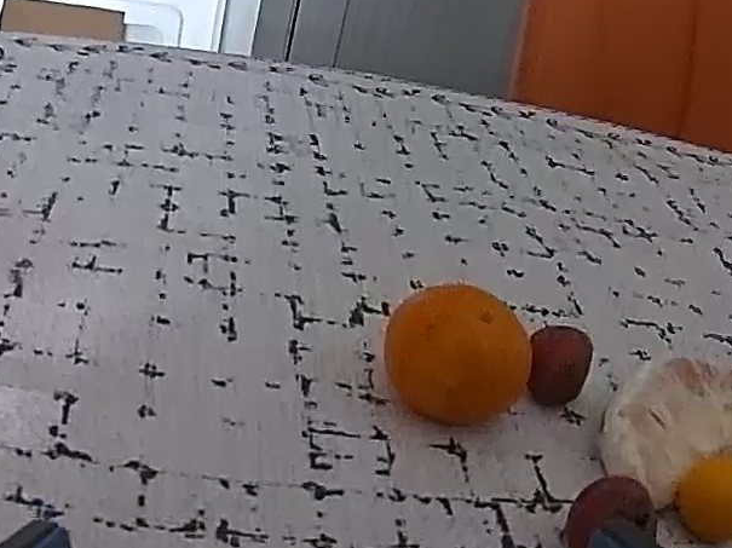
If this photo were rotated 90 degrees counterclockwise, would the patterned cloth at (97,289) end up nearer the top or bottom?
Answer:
Bottom
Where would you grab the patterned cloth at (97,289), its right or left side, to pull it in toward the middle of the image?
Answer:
Right
